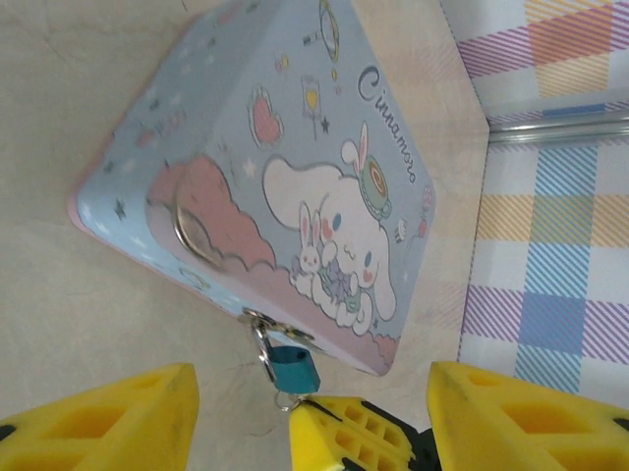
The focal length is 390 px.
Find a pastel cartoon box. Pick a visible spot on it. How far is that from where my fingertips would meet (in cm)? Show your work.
Where the fingertips would meet: at (312, 382), depth ≈ 9.3 cm
Pastel cartoon box: at (260, 176), depth ≈ 12.6 cm
Forward = object depth - fingertip depth = 12.6 - 9.3 = 3.3 cm
Right of the fingertips ≈ -1.6 cm
Down from the fingertips ≈ -5.5 cm
Total distance = √(forward² + right² + down²) = √(3.3² + (-1.6)² + (-5.5)²) = 6.6 cm
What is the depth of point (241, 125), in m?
0.117
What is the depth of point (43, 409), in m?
0.068
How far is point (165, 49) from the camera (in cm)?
17.8
